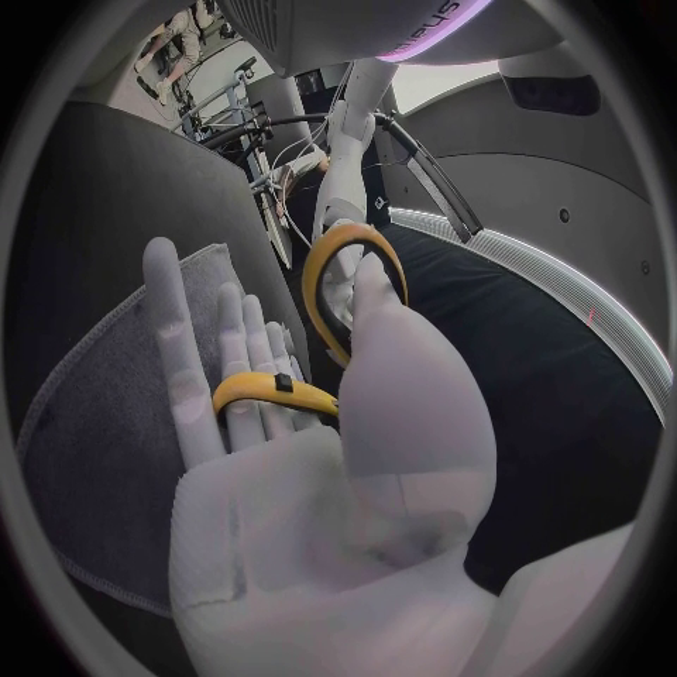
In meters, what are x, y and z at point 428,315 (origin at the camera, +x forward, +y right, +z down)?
(1.189, 0.639, -0.122)

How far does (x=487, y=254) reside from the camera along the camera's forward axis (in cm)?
128.3

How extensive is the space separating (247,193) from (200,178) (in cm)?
30.2

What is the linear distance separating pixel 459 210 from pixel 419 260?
112.2cm

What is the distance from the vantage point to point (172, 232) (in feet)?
0.485

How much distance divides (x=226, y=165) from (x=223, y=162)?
0.050 feet

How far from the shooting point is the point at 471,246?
55.28 inches

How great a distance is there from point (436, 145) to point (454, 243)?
2.560ft

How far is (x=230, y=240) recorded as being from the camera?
29.8cm

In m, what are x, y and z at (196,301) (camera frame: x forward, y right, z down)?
(0.168, -0.144, -0.031)

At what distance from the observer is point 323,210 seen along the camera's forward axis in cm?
32.1

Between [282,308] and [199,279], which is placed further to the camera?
[282,308]

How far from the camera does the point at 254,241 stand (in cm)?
44.0

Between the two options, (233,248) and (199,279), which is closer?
(199,279)

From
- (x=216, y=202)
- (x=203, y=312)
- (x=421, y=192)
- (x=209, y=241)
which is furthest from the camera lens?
(x=421, y=192)

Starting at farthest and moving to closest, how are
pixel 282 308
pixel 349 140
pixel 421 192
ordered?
1. pixel 421 192
2. pixel 282 308
3. pixel 349 140

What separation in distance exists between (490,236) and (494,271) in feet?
0.804

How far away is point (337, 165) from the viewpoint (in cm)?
33.4

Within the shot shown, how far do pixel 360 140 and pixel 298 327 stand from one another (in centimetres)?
51.1

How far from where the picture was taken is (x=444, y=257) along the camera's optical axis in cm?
152.9

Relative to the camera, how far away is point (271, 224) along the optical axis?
53.70 inches

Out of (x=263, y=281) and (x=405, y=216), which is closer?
(x=263, y=281)

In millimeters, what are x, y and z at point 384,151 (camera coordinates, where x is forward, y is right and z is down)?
(1980, 664, -1950)
